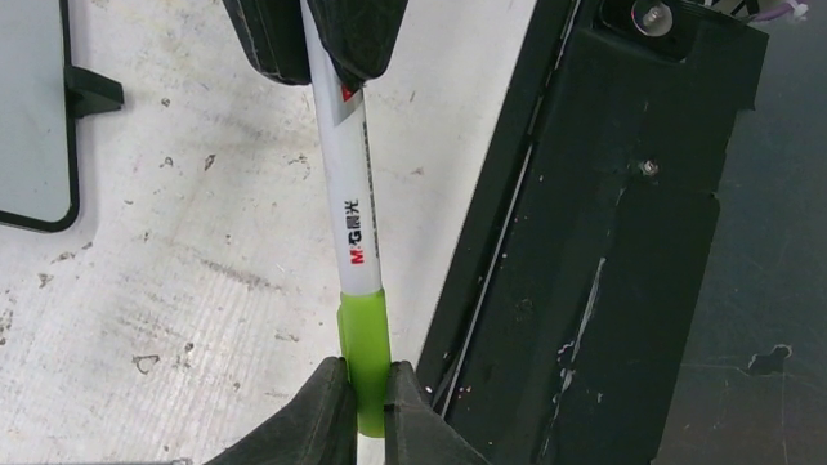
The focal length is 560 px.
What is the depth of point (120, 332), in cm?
30.9
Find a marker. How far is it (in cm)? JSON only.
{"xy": [340, 103], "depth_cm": 11.0}
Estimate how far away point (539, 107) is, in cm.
36.7
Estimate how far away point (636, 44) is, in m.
0.376
